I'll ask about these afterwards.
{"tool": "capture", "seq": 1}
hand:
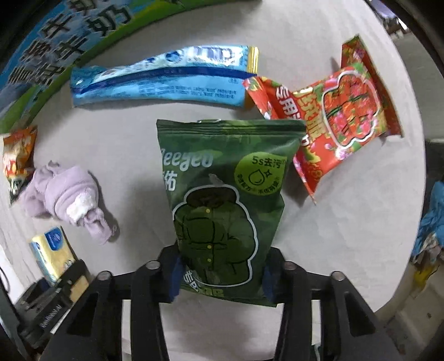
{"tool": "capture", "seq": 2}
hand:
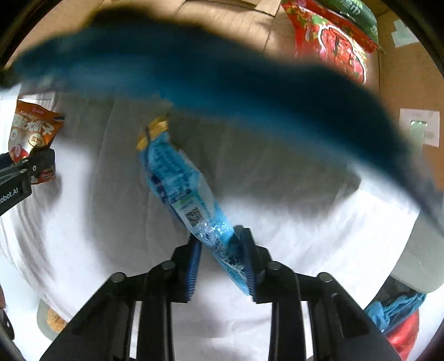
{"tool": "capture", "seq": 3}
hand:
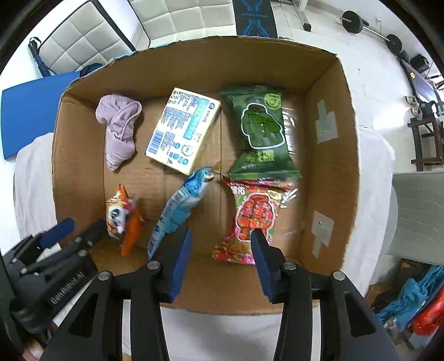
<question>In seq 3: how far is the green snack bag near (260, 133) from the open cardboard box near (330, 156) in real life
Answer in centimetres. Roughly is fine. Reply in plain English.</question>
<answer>Looks like 10 centimetres.</answer>
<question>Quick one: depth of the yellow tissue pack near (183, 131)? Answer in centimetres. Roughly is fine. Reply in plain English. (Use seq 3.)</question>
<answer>Roughly 22 centimetres from the viewpoint.</answer>
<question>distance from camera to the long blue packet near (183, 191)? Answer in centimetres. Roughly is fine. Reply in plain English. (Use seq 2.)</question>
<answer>Roughly 10 centimetres from the viewpoint.</answer>
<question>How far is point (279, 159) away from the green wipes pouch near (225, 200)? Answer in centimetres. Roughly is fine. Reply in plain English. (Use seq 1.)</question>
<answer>Straight line: 3 centimetres.</answer>
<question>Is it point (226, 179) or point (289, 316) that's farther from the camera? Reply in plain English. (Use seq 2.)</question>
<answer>Point (226, 179).</answer>
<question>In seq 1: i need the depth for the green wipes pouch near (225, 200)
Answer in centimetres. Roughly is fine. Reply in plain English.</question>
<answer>It's roughly 7 centimetres from the lens.</answer>
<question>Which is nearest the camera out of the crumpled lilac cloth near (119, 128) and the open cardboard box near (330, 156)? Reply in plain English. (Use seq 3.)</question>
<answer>The open cardboard box.</answer>
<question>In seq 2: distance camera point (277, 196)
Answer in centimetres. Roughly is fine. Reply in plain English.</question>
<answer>Roughly 13 centimetres from the viewpoint.</answer>
